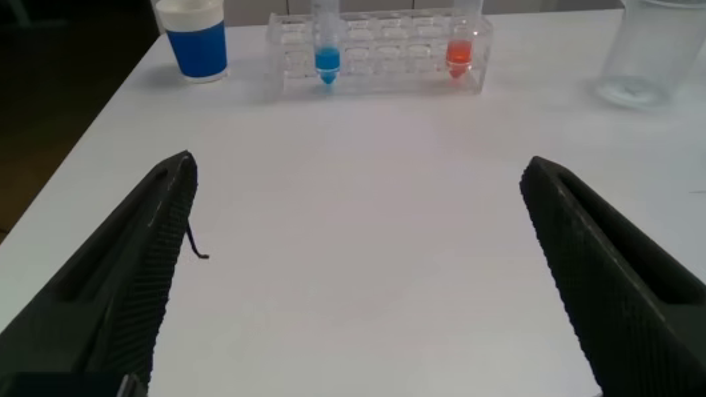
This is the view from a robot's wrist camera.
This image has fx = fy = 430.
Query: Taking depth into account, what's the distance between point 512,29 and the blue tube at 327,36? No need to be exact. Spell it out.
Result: Thirty-one centimetres.
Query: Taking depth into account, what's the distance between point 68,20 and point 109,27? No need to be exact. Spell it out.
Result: Forty-two centimetres.
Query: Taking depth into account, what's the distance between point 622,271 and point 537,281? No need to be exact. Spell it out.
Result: Twenty-four centimetres.
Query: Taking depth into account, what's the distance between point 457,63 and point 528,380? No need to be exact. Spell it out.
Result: Thirty-four centimetres.
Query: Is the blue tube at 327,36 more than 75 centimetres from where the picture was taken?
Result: No.
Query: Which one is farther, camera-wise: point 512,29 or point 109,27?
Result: Point 109,27.
